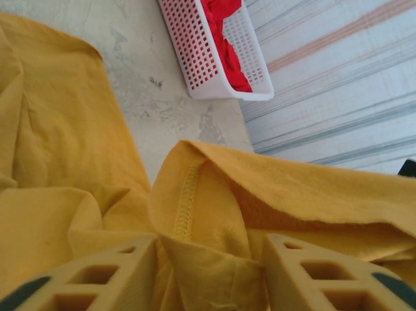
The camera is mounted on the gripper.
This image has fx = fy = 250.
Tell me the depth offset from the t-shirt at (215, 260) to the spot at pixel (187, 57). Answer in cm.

About 40.8 cm

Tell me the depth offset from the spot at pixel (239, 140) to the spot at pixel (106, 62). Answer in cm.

About -27.7 cm

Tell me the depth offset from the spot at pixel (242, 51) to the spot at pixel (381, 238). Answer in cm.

About -55.9 cm

